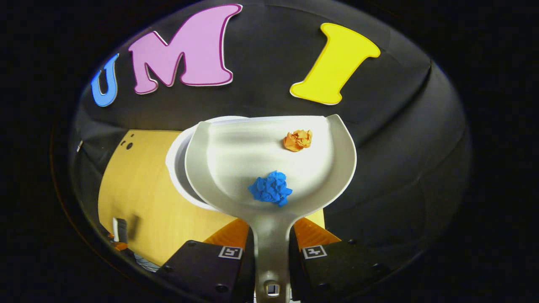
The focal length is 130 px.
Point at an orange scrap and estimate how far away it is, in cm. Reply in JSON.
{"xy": [297, 140], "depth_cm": 16.6}
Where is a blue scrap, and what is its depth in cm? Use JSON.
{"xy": [270, 188], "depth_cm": 15.2}
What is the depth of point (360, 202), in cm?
57.7
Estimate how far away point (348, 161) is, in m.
0.133
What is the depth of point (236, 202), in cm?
14.2
